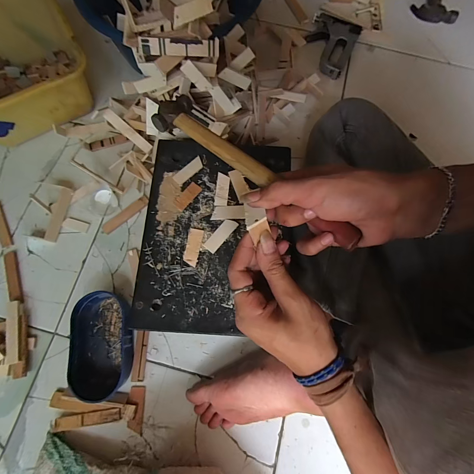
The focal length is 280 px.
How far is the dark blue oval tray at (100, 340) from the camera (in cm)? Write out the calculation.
Opposite edges: (103, 290), (97, 402)
True size ≈ 17.9 cm
Size in the image = √((103 − 97)² + (402 − 290)²) = 112 px
Depth = focal length × true size ÷ size in the image = 280 × 17.9 ÷ 112 = 44.8 cm
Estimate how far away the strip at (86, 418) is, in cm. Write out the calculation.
Opposite edges: (51, 426), (121, 413)
True size ≈ 10.8 cm
Size in the image = √((121 − 51)² + (426 − 413)²) = 71 px
Depth = focal length × true size ÷ size in the image = 280 × 10.8 ÷ 71 = 42.6 cm
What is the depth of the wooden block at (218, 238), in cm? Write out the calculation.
Opposite edges: (233, 221), (207, 250)
True size ≈ 5.5 cm
Size in the image = √((233 − 207)² + (250 − 221)²) = 39 px
Depth = focal length × true size ÷ size in the image = 280 × 5.5 ÷ 39 = 39.5 cm
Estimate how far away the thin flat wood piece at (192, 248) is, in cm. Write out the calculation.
Opposite edges: (197, 229), (189, 265)
True size ≈ 5.0 cm
Size in the image = √((197 − 189)² + (265 − 229)²) = 37 px
Depth = focal length × true size ÷ size in the image = 280 × 5.0 ÷ 37 = 37.8 cm
